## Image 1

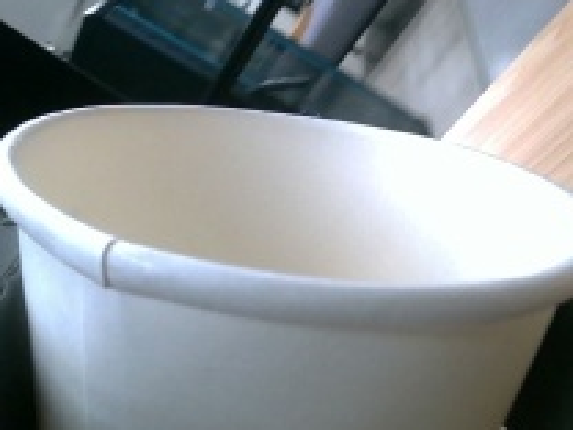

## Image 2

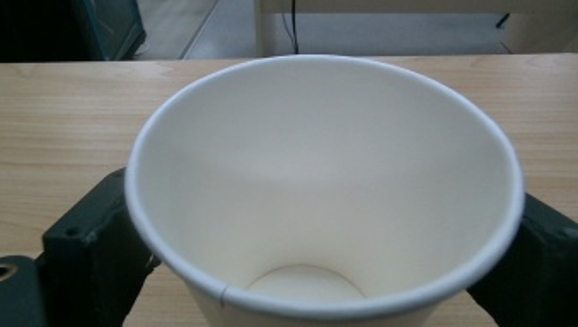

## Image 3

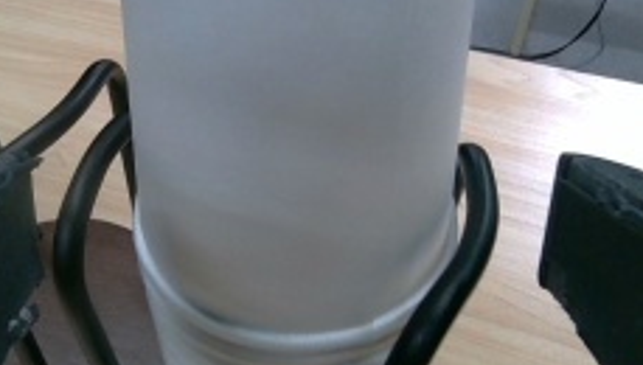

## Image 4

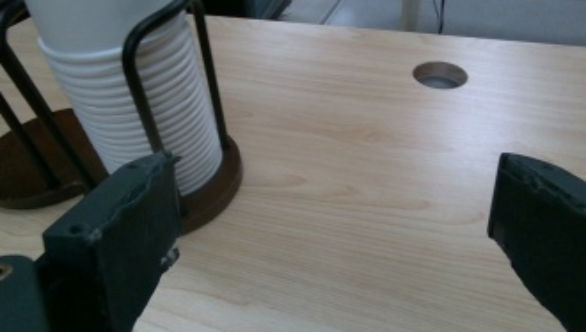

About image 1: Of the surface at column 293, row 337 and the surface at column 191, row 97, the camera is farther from the surface at column 191, row 97.
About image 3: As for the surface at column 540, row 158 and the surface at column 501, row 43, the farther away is the surface at column 501, row 43.
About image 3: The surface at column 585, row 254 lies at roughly 8.8 cm from the camera.
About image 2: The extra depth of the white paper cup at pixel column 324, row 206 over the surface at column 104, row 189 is 3.6 cm.
